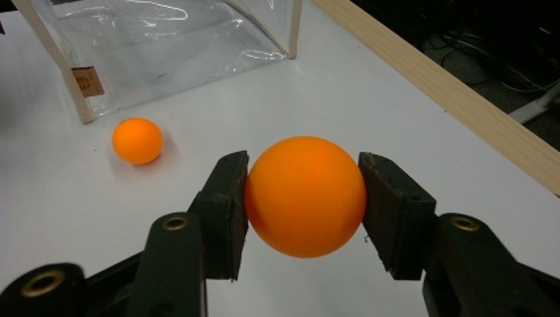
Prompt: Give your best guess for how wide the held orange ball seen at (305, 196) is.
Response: ~3.7 cm

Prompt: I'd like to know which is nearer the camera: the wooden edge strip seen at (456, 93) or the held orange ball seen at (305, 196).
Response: the held orange ball

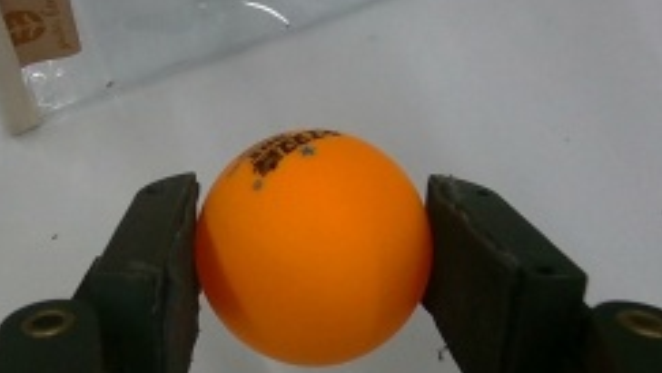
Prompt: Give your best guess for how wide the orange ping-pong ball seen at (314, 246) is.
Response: ~3.3 cm

